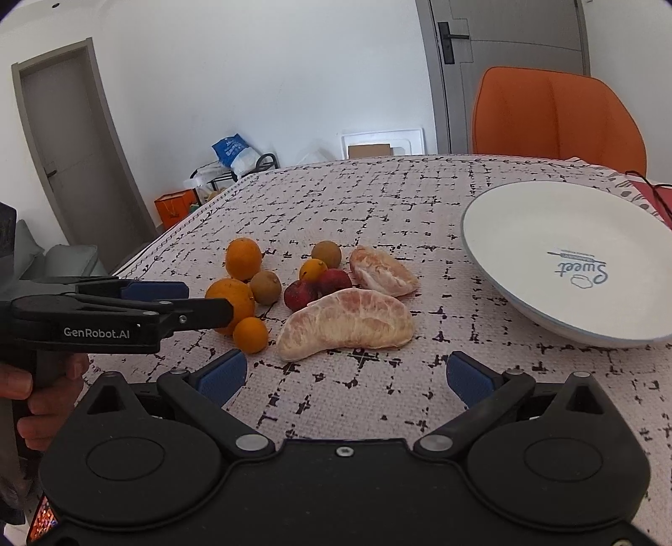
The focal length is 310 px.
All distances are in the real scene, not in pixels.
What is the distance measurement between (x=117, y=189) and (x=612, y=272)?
9.649ft

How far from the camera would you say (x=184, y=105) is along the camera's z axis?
178.0cm

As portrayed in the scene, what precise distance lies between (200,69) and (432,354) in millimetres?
2241

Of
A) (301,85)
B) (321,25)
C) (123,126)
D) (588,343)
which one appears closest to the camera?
(588,343)

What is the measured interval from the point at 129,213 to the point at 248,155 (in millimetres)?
1348

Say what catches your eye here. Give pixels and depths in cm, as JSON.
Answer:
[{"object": "pomelo wedge", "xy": [347, 323], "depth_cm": 19.3}, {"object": "plate", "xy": [524, 209], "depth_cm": 24.6}]

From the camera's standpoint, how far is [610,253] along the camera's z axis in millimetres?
196

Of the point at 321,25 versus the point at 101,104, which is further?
the point at 101,104

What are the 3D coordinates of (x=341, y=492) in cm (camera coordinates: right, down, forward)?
(-0.1, 3.6, 4.4)

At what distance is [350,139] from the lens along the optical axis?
5.439 ft

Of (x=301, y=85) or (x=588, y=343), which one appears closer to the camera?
(x=588, y=343)

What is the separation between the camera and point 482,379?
9.5 centimetres

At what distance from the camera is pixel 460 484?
44 mm

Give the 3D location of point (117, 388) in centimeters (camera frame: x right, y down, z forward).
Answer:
(-6.4, 3.1, 6.7)

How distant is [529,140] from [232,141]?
1.746m

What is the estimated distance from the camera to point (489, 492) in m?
0.039

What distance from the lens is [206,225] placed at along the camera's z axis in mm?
415

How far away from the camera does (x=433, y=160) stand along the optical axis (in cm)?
44.9
